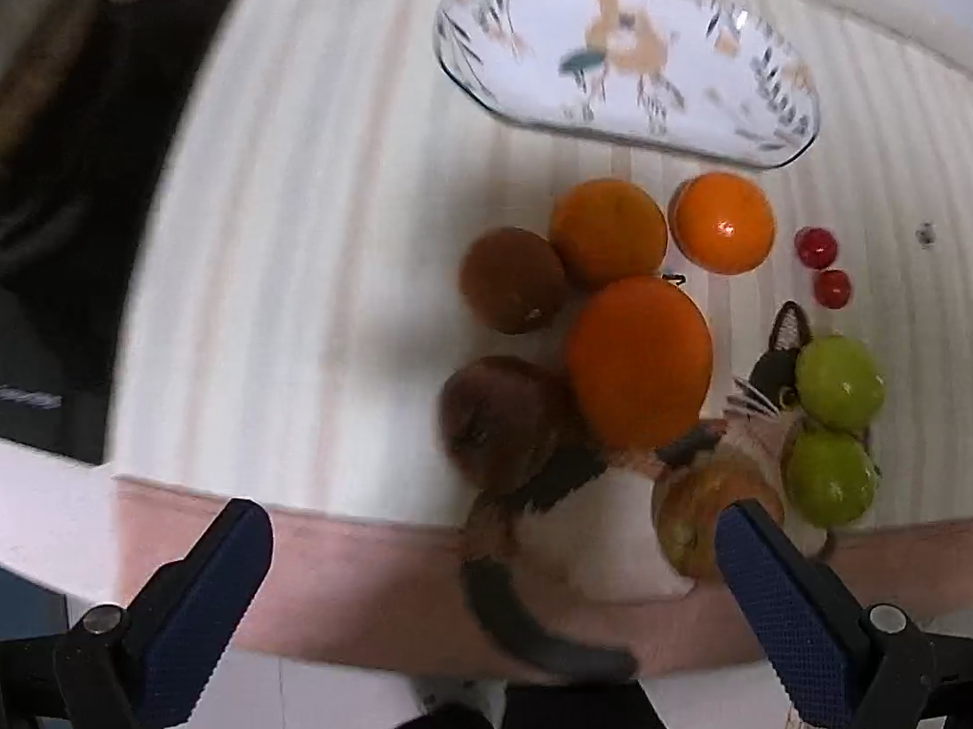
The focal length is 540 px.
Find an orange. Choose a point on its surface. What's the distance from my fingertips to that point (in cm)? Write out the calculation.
Where the fingertips would meet: at (489, 487), depth ≈ 13.1 cm
Orange: at (637, 344), depth ≈ 23.9 cm
Ahead = object depth - fingertip depth = 23.9 - 13.1 = 10.8 cm
Right of the fingertips ≈ 6.6 cm
Down from the fingertips ≈ -3.5 cm
Total distance = √(ahead² + right² + down²) = √(10.8² + 6.6² + (-3.5)²) = 13.1 cm
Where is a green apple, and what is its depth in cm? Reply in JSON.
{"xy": [840, 384], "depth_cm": 26.6}
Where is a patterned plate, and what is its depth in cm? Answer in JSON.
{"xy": [548, 43], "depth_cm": 33.0}
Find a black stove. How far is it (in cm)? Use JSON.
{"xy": [59, 292], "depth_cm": 27.8}
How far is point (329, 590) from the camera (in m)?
0.262
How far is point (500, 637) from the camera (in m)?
0.263
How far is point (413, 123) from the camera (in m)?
0.320
